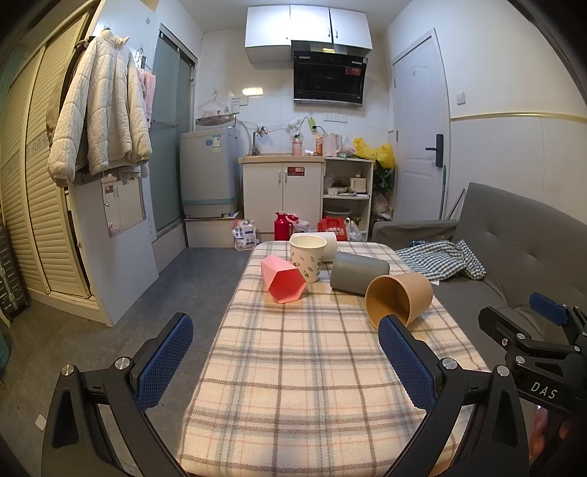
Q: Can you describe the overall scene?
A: This is a narrow indoor room with a cloth-covered table in the middle and several containers standing or lying on it. A grey sofa runs along the right side, louvred doors are on the left, and a small kitchen area is at the back. Parts of a black gripper show in the foreground.
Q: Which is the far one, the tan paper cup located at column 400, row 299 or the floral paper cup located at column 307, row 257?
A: The floral paper cup.
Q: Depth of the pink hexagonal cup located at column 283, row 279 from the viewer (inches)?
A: 14.5 inches.
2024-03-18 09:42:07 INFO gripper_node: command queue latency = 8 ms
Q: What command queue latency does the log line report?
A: 8 ms
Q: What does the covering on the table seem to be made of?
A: Fabric
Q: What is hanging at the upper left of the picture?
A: A pale quilted jacket
